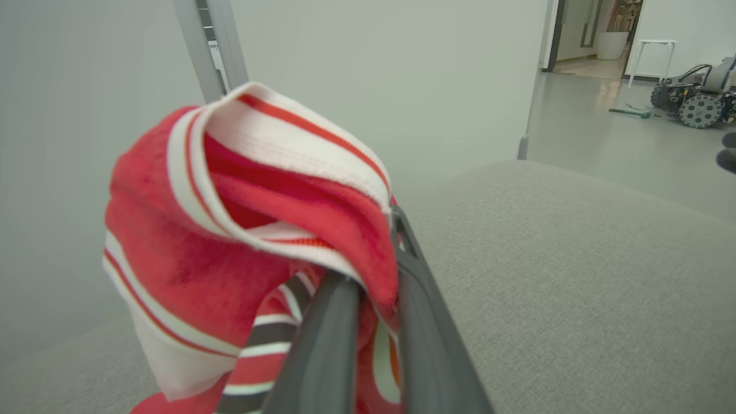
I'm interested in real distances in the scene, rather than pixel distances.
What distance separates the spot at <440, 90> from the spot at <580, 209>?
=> 0.487 metres
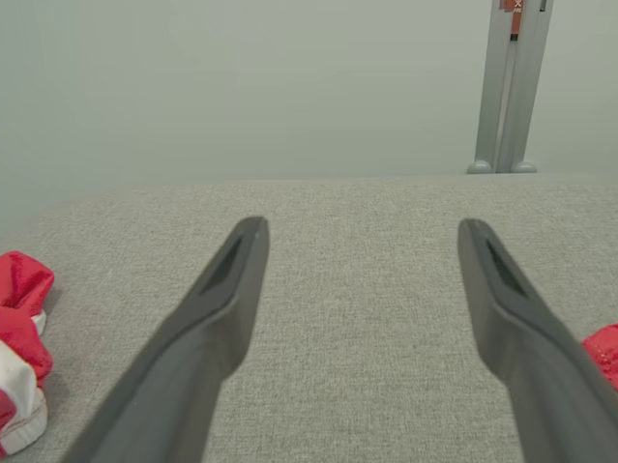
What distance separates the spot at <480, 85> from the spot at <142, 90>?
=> 0.497 metres
